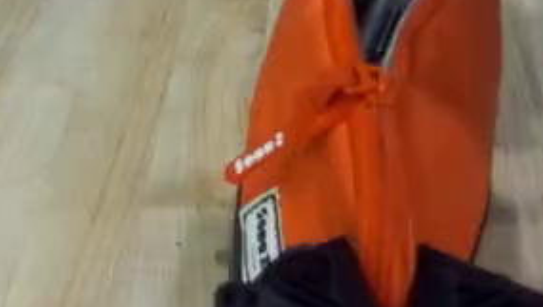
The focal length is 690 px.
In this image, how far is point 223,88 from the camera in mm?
350

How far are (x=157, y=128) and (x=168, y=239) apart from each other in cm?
6.4

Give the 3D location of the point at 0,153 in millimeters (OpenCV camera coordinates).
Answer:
(-127, 0, 317)

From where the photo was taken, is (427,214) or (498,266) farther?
(498,266)

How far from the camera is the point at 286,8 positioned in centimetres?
23.2

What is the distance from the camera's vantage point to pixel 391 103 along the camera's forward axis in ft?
0.66

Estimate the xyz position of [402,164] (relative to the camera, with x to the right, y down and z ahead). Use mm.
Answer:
(36, 3, 197)

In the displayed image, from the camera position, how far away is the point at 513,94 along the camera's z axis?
1.157 feet

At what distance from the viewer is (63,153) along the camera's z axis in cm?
31.8

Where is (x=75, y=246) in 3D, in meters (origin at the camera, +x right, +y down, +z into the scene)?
(-0.083, 0.039, 0.285)

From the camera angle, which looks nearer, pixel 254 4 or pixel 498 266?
pixel 498 266

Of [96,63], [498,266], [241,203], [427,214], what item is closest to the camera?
[427,214]

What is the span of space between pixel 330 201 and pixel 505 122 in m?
0.17

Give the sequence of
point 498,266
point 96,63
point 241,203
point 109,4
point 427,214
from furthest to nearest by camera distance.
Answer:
1. point 109,4
2. point 96,63
3. point 498,266
4. point 241,203
5. point 427,214

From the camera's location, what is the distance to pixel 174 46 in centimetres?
37.0

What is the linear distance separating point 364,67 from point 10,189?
0.588ft

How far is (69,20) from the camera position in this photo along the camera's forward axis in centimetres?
38.2

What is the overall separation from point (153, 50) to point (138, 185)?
0.09 meters

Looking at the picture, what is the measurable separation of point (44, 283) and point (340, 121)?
0.14 metres

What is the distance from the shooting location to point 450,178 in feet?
0.71

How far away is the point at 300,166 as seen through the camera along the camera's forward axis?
0.698 ft

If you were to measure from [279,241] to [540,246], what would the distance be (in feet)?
0.45
